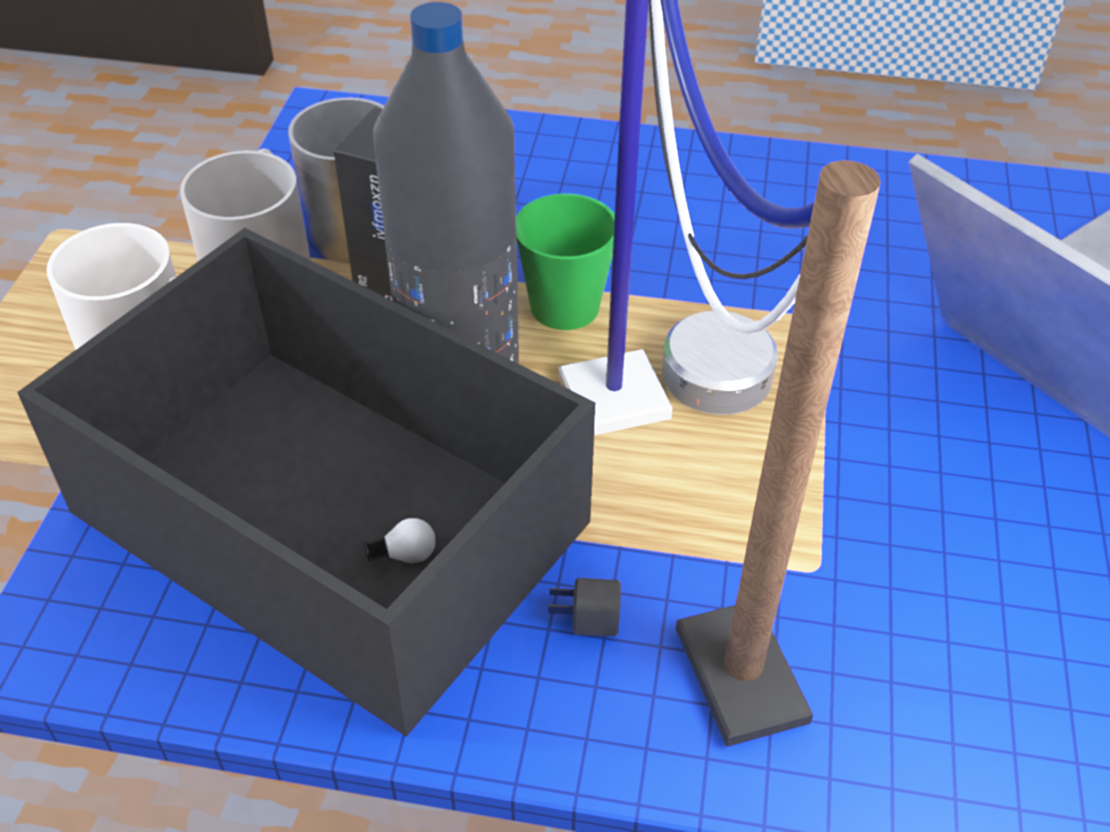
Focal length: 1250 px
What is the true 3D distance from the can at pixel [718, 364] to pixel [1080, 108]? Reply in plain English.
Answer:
2.259 m
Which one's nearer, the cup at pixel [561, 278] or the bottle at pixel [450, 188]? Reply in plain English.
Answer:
The bottle, by the look of it.
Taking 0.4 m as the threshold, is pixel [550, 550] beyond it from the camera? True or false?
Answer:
True.
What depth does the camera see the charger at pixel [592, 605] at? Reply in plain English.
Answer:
The charger at pixel [592, 605] sits about 0.775 m away.
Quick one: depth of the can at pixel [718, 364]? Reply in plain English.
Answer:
It's 0.920 m away.
